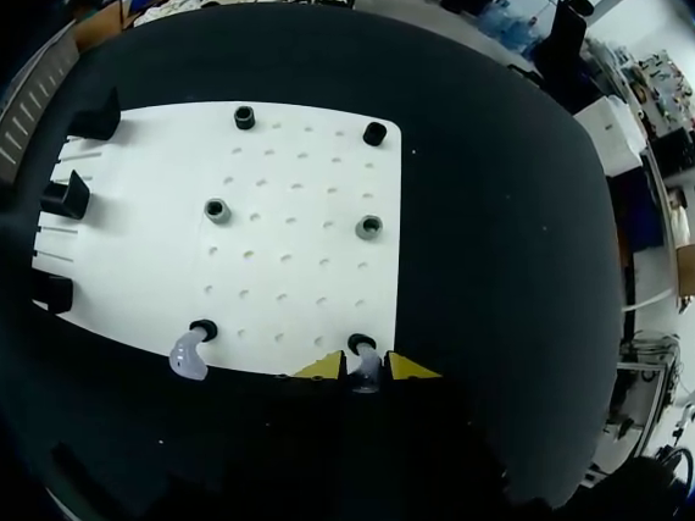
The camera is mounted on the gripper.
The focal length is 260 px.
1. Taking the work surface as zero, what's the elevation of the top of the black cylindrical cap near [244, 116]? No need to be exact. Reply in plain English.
Its top is 20 millimeters up.
